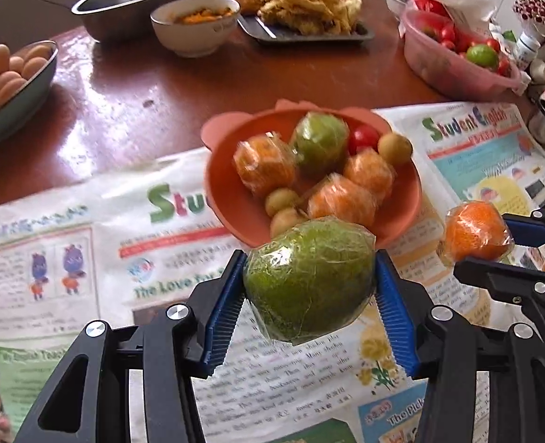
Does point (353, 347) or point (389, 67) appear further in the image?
point (389, 67)

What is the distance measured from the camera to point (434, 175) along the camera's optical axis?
23.4cm

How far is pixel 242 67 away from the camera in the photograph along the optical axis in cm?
30.4

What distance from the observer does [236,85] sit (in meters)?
0.285

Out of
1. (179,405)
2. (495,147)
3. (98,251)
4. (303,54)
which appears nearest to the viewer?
(179,405)

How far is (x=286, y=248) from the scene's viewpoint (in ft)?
0.320

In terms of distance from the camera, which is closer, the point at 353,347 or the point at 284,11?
the point at 353,347

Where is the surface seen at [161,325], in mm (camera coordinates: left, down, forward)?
(33, 30, 76)

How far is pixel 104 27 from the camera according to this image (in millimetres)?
285

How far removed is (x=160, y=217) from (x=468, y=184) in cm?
27.6

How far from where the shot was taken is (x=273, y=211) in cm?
18.5

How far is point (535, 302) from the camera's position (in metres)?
0.089

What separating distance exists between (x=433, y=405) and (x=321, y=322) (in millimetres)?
51

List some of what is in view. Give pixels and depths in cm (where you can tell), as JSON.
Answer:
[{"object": "wrapped green fruit", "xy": [308, 278], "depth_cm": 9.1}, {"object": "orange plate", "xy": [219, 189], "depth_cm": 18.7}, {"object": "desk", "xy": [119, 98], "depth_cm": 26.4}, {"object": "egg bowl", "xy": [21, 94]}, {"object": "newspaper", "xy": [50, 263]}]

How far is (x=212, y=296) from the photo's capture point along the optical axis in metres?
0.092

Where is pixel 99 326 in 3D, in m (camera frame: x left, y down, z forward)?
(0.053, 0.033, 0.073)

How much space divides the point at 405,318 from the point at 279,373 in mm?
102

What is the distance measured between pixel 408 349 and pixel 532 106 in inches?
23.50
